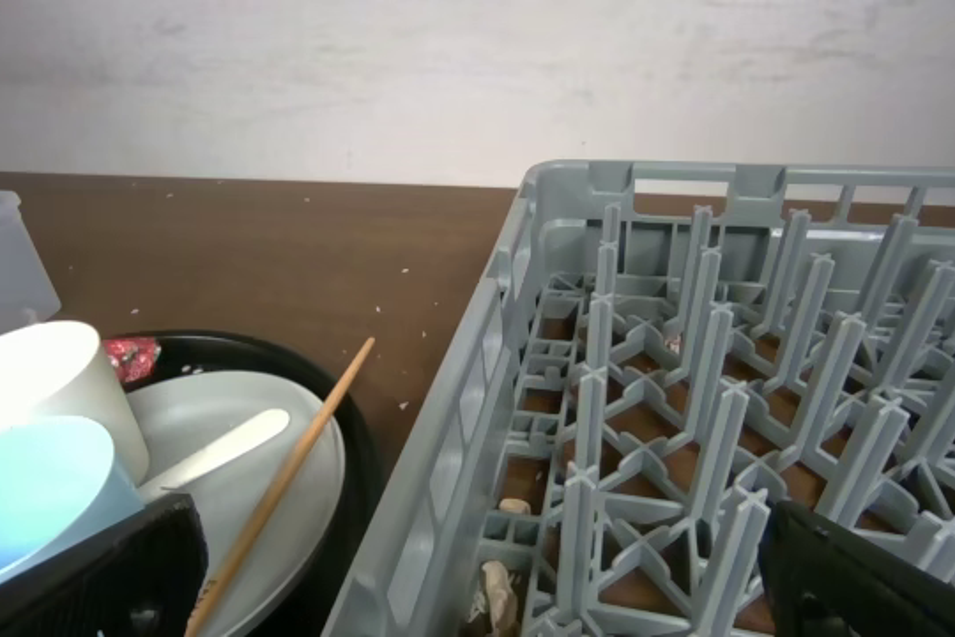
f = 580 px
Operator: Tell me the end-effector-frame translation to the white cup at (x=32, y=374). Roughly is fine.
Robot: Left by 228 mm, down by 77 mm, forward by 181 mm
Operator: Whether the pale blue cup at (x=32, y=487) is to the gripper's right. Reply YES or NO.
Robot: NO
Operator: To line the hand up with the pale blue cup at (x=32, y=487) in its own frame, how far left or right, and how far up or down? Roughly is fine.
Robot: Left by 183 mm, down by 90 mm
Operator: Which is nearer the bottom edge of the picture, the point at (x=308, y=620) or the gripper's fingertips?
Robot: The point at (x=308, y=620)
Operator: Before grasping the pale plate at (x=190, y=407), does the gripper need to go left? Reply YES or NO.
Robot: YES
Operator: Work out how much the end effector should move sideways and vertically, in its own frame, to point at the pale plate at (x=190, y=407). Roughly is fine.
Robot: Left by 177 mm, down by 127 mm
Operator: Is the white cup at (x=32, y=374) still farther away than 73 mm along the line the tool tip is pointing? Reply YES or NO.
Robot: YES
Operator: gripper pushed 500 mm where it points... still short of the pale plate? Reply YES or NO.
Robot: NO
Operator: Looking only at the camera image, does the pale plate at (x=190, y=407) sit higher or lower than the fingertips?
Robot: Higher
